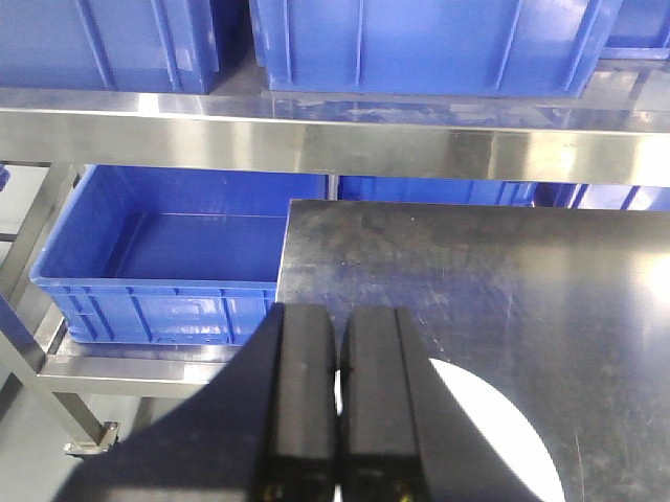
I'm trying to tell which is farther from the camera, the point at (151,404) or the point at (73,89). The point at (151,404).
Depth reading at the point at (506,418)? 33 cm.
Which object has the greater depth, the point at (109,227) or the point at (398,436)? The point at (109,227).
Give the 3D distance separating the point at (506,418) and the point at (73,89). 46 cm.
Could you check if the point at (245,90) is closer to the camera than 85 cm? Yes.
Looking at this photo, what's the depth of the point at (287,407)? 9 cm.
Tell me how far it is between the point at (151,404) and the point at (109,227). 46 cm.
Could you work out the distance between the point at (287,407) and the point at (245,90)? 45 cm.
